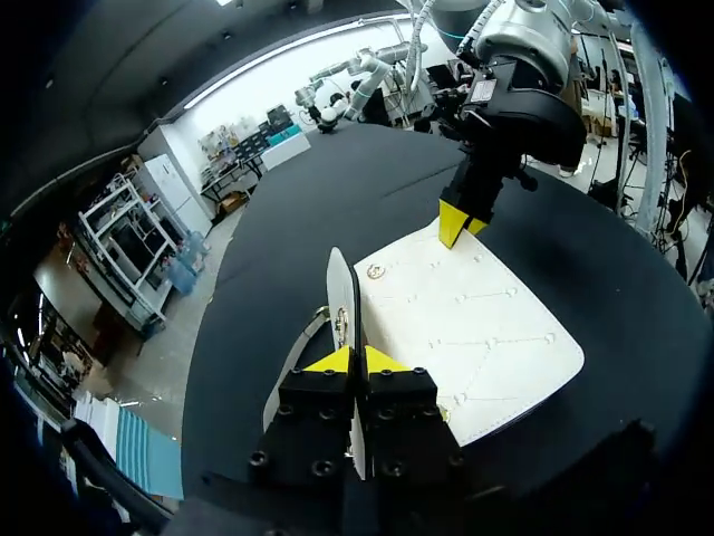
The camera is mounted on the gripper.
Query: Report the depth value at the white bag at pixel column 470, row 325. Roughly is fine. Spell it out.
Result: Fifteen centimetres
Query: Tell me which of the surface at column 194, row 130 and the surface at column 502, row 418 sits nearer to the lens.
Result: The surface at column 502, row 418
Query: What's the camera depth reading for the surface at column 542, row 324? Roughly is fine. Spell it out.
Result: Twelve centimetres
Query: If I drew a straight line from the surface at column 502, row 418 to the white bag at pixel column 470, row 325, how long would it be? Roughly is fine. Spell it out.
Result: Seven centimetres
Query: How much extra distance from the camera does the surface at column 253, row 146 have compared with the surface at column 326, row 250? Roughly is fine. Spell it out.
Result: Three hundred ninety-one centimetres
